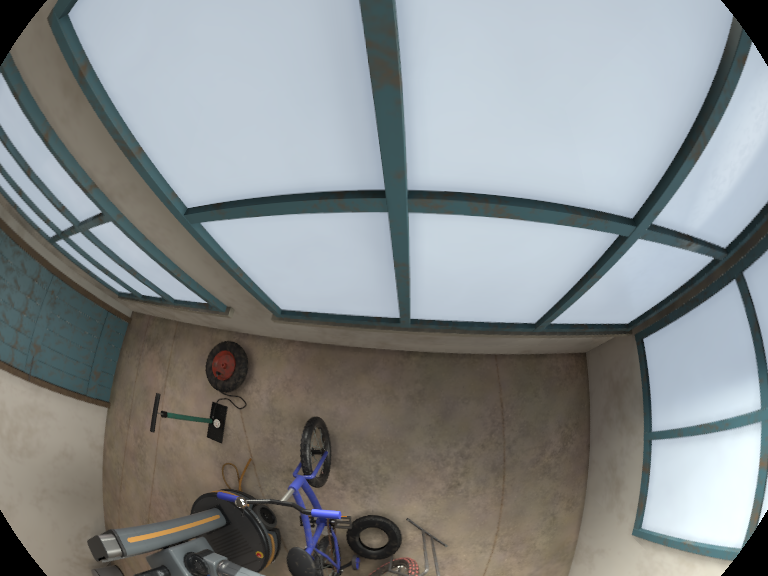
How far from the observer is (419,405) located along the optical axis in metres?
1.455

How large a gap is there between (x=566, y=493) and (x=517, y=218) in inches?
69.50

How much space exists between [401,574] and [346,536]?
18.10 inches

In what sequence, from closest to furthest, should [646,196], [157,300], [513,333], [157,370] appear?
1. [646,196]
2. [513,333]
3. [157,300]
4. [157,370]

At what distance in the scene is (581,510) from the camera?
0.946m

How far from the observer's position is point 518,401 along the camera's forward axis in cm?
138.8

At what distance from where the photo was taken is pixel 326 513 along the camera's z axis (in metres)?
0.637

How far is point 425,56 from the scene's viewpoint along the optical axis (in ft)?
0.853

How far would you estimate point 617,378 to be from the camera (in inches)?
41.98

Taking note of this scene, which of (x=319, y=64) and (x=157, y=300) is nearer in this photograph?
(x=319, y=64)

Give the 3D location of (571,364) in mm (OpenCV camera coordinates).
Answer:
(1258, 513, 1436)

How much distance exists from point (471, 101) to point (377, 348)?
1490 millimetres

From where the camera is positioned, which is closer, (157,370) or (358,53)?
(358,53)

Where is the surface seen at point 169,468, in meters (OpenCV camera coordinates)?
(-1.688, 1.421, 1.269)

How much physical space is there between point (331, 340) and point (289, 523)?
1.262 m

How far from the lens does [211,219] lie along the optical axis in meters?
0.573

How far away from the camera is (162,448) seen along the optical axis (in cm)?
134.5

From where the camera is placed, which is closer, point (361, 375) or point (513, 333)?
point (513, 333)

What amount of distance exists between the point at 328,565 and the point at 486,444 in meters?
1.132

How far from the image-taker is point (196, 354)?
1719mm

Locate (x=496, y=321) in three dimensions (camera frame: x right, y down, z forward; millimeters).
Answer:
(467, 139, 1038)

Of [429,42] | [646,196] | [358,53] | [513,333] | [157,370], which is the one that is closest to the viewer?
[429,42]

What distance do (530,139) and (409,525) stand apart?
1781mm
